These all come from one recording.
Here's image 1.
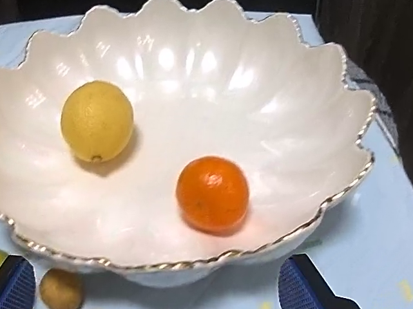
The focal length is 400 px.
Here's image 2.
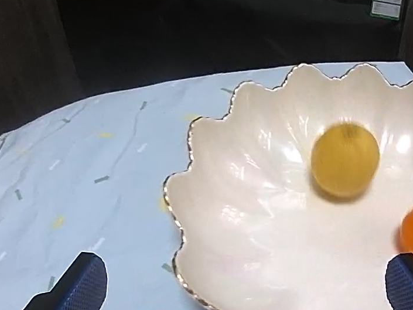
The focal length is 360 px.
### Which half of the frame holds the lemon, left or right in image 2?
Right.

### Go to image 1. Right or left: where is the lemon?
Left.

